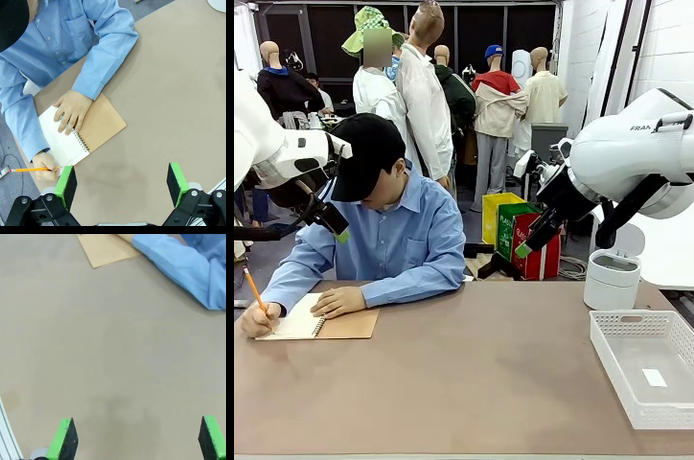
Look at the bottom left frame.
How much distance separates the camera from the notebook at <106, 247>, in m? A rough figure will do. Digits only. 0.56
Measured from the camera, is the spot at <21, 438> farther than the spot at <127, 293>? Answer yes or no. no
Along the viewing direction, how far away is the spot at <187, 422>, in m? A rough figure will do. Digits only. 0.43
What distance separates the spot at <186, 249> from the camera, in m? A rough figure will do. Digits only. 0.49
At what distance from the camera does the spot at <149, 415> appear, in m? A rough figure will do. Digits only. 0.43
